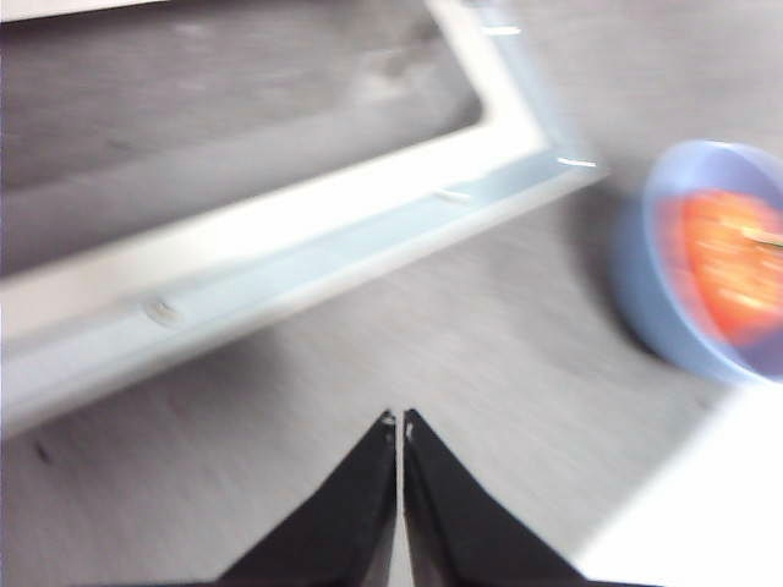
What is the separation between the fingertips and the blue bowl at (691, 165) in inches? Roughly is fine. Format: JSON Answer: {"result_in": 11}
